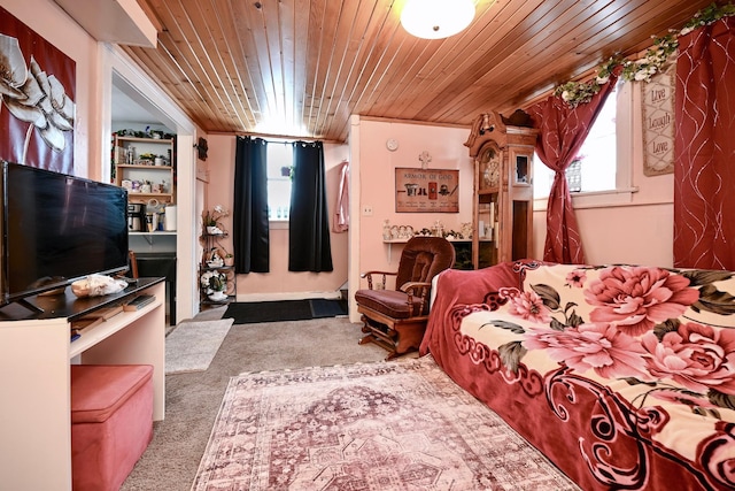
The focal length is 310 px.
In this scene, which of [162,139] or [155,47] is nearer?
[155,47]

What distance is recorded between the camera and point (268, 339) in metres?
2.96

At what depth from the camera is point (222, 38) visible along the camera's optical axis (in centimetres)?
208

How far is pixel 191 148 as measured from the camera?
3.52 meters

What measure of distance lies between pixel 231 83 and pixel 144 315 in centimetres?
212

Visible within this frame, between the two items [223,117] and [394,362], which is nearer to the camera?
[394,362]

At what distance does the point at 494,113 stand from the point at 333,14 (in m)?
1.63

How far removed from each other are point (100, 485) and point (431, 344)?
196 centimetres

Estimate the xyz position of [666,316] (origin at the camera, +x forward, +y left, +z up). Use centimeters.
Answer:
(150, -144, -34)

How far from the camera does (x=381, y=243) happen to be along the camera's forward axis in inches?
142

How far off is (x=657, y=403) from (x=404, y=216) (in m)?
2.79

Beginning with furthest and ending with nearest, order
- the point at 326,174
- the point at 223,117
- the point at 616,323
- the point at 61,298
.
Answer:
the point at 326,174
the point at 223,117
the point at 616,323
the point at 61,298

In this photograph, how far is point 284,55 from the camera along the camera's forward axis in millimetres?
2297

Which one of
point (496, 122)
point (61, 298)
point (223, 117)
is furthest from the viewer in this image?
point (223, 117)

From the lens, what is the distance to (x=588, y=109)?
2334 mm

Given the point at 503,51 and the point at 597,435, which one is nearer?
the point at 597,435

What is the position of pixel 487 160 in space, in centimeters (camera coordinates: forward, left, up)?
(300, -115, 81)

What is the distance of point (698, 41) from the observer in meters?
1.68

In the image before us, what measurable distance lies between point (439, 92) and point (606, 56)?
1.25 meters

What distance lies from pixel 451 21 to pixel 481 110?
1.91 meters

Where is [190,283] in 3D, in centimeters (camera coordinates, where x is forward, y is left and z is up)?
(357, 203, -43)

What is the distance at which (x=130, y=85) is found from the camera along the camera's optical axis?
7.58 ft

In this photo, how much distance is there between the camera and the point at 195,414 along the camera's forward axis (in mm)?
1752
